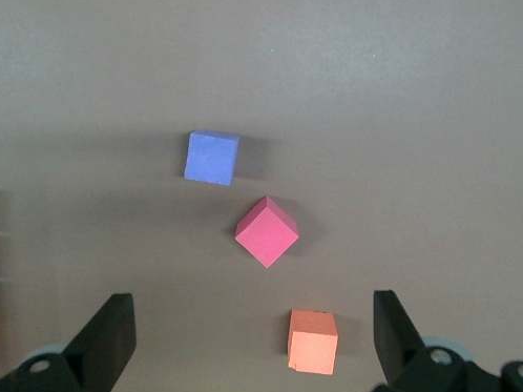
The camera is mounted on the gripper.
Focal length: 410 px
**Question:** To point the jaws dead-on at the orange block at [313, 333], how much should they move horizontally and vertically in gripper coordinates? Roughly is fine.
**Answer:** Go 0.06 m right and 0.23 m down.

